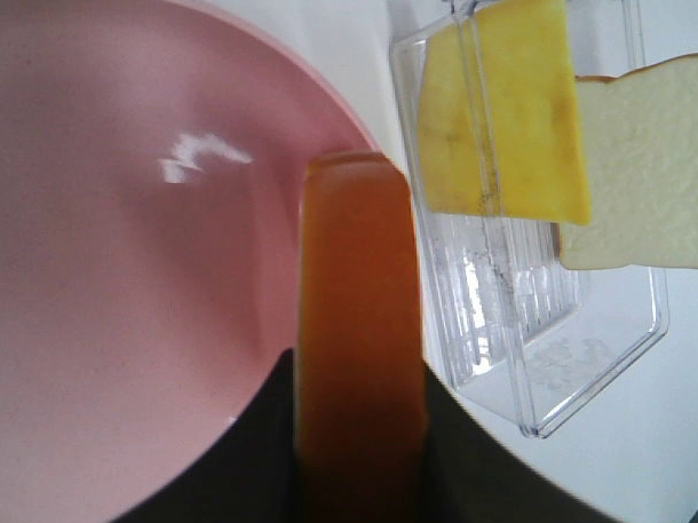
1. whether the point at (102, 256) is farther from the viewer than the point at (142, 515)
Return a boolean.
True
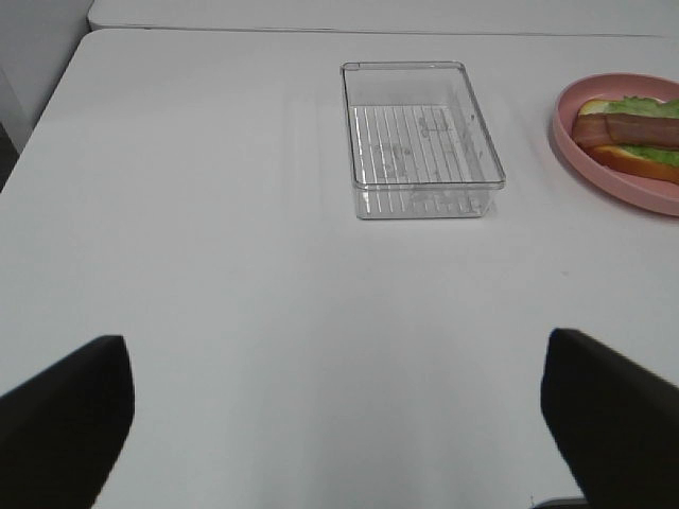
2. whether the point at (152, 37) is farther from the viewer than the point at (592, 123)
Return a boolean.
True
